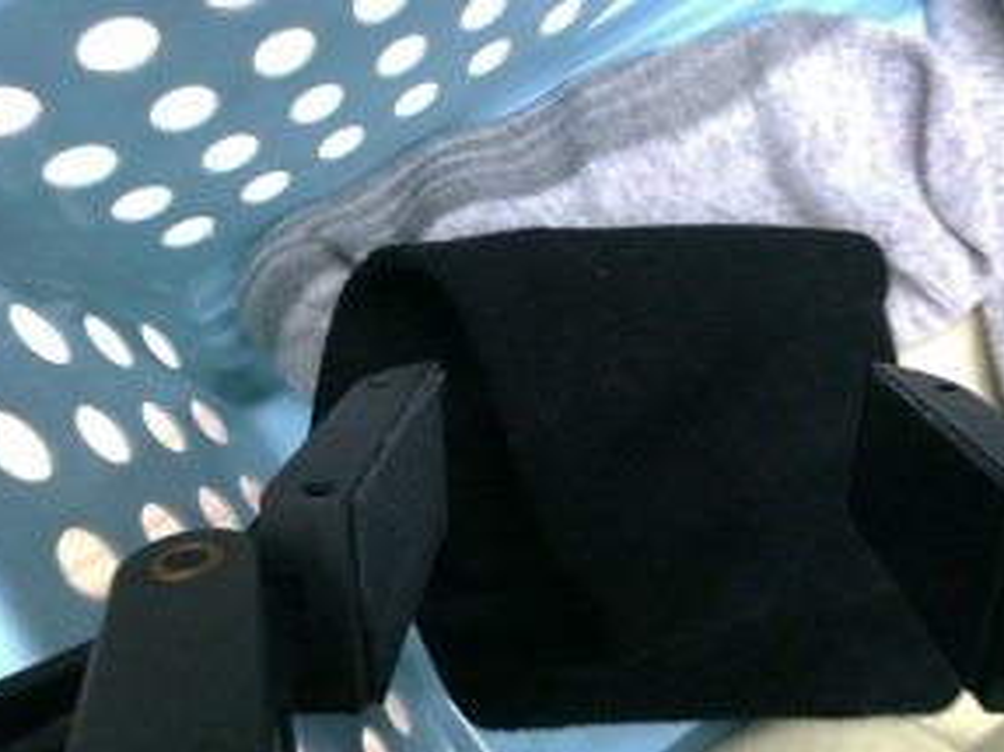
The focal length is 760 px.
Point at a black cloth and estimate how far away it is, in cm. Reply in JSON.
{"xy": [662, 589], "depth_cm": 10.4}
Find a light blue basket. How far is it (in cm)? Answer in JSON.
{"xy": [96, 134], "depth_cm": 9.5}
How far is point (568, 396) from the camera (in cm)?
10.3
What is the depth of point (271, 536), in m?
0.07
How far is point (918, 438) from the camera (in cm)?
9.1
